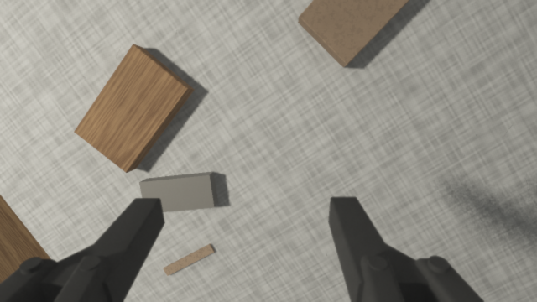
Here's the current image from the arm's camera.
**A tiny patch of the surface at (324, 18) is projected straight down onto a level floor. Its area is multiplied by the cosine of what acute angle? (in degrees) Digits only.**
0

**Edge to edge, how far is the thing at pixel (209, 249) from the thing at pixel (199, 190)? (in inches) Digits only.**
1.8

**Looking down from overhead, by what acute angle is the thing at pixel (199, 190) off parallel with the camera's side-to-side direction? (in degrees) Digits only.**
7

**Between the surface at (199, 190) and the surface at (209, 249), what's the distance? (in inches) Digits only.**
2.9

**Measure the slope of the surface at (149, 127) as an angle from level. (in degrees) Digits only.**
0

